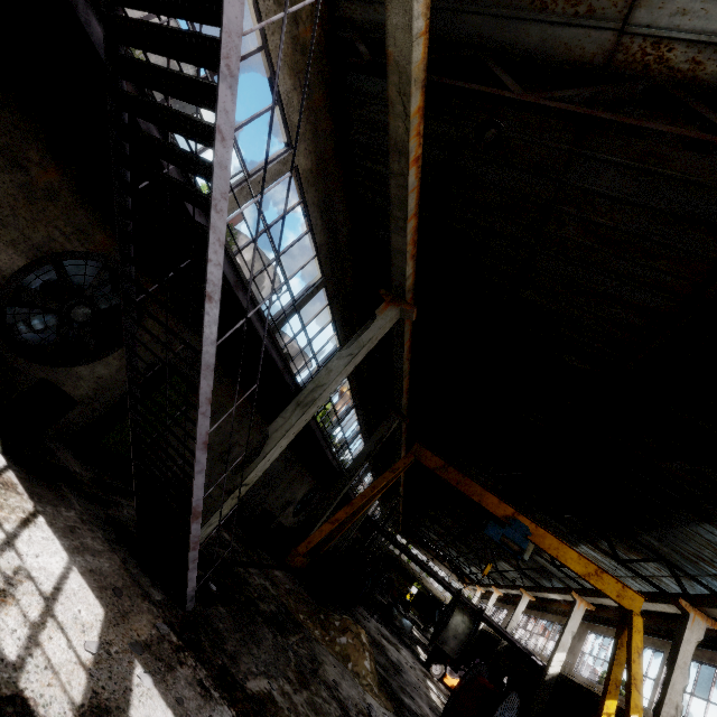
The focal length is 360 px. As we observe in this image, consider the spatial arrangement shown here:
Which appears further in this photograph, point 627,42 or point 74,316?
point 74,316

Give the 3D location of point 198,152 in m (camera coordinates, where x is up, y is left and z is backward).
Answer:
(3.80, 2.95, -6.63)

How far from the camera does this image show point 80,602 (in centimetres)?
377

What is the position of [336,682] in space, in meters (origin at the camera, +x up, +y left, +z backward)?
(-6.51, 0.44, -7.20)

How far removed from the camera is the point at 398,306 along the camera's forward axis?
32.7 feet

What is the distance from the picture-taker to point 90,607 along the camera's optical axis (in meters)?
3.81

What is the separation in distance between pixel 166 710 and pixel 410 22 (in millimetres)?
8624

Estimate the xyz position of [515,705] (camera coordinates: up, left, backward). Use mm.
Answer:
(-8365, -3797, -8648)

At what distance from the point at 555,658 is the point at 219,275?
25.3 m

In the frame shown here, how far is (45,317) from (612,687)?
18594mm

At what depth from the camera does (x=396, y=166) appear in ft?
22.8

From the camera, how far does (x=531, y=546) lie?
1328 centimetres

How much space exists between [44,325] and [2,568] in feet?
13.4

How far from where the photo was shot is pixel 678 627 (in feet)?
40.1

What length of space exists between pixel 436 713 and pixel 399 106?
16688mm

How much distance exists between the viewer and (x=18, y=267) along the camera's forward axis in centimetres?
533

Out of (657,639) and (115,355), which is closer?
(115,355)

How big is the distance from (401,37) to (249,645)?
9.66 m

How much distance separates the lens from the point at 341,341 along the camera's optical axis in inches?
584

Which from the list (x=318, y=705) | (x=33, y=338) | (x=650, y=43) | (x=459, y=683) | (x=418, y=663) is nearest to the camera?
(x=650, y=43)

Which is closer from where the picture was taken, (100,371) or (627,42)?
(627,42)

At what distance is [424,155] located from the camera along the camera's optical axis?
8.42m

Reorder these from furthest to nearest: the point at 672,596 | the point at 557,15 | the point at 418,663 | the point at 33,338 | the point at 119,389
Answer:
the point at 418,663
the point at 672,596
the point at 119,389
the point at 33,338
the point at 557,15
